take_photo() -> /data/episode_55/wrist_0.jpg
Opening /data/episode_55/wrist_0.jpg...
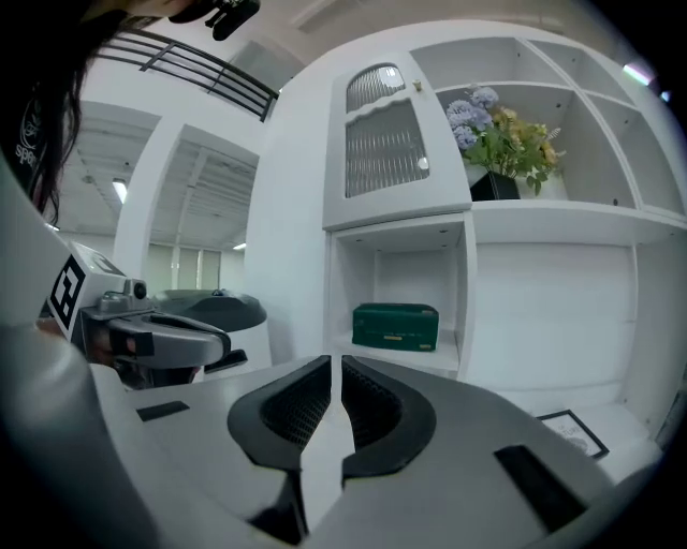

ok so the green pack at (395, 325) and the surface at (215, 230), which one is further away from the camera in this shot surface at (215, 230)
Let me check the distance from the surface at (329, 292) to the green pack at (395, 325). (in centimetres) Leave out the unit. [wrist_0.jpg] 16.4
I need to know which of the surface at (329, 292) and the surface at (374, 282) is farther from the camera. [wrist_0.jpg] surface at (374, 282)
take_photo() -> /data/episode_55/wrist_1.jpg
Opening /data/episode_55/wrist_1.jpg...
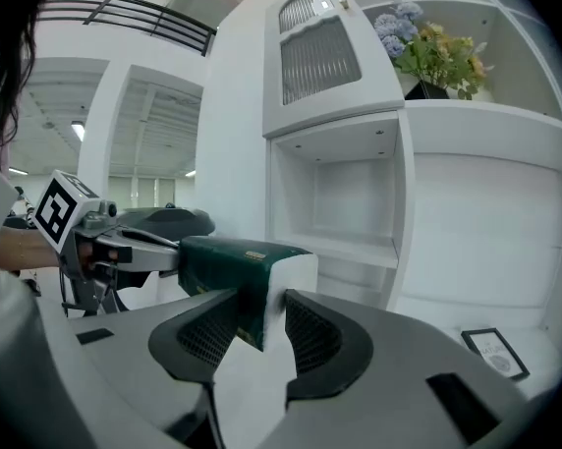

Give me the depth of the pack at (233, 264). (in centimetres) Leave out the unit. 10.9
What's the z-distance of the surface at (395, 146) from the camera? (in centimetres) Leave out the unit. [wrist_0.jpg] 27.9
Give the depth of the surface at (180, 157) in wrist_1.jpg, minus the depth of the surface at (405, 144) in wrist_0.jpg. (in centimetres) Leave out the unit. 310.9
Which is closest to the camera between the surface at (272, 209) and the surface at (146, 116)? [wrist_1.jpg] surface at (272, 209)
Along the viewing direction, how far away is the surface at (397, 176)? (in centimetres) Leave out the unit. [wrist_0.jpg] 27.6
